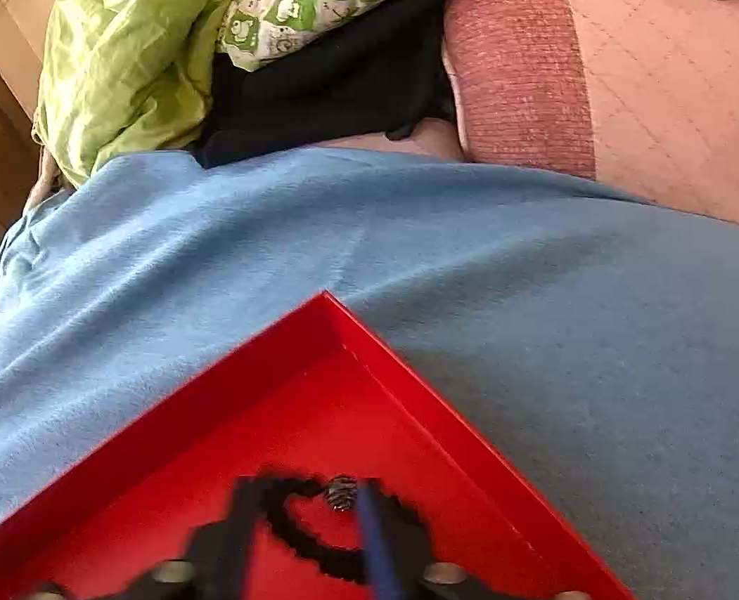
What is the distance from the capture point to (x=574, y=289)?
20.4 centimetres

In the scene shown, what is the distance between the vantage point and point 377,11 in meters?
0.287

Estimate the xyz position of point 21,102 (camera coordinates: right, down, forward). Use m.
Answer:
(-0.700, -0.476, 0.630)

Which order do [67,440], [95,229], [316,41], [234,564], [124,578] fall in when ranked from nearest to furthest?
[234,564]
[124,578]
[67,440]
[316,41]
[95,229]

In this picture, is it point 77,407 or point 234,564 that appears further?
point 77,407

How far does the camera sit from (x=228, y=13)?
0.325 meters

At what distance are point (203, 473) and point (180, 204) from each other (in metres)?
0.204

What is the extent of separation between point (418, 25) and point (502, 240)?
197 millimetres

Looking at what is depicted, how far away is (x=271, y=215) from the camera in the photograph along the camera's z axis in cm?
26.7

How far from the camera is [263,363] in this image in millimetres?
181

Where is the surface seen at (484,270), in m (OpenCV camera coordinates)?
(0.060, -0.017, 0.220)

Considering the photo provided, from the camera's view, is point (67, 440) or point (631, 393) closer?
point (631, 393)

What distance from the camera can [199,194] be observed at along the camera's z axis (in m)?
0.294

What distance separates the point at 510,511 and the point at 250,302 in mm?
171

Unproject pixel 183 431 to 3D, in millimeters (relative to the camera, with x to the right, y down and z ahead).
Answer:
(-81, 57, 170)

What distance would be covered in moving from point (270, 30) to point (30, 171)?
0.747m

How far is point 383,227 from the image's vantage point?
262 millimetres

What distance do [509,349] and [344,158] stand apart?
0.180 metres

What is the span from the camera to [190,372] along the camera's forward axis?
20.0cm

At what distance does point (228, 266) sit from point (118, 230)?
0.141 metres

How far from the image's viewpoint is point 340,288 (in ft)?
0.755

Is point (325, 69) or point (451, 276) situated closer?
point (451, 276)

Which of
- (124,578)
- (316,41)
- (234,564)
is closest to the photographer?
(234,564)
